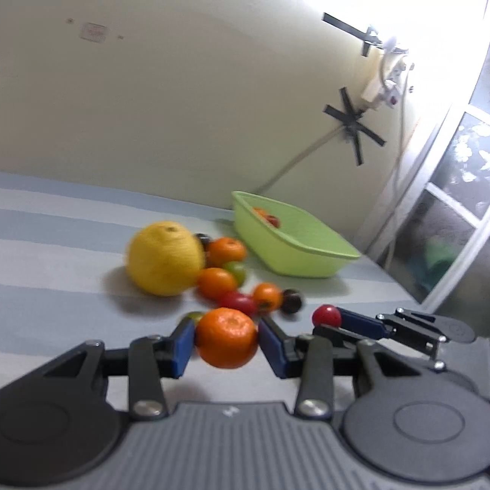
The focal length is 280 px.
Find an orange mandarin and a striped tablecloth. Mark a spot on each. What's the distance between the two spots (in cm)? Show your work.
Orange mandarin: pixel (226, 337), depth ≈ 13.0 cm
Striped tablecloth: pixel (17, 271), depth ≈ 17.7 cm
Difference in the image plane ≈ 17.1 cm
Depth difference = 17.7 − 13.0 = 4.7 cm
Straight-line distance = √(difference in the image plane² + depth difference²) = √(17.1² + 4.7²) = 17.7 cm
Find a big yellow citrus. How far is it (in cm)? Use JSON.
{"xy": [166, 258], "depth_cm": 21.0}
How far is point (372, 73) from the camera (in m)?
0.43
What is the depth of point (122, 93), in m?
0.31
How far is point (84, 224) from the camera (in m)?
0.27
